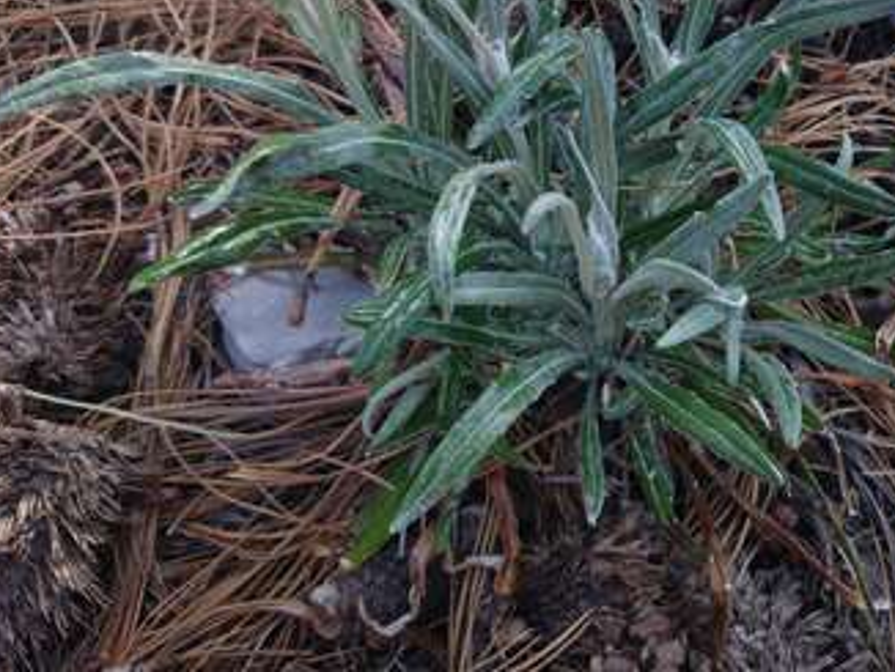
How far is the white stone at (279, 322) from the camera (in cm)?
43.7
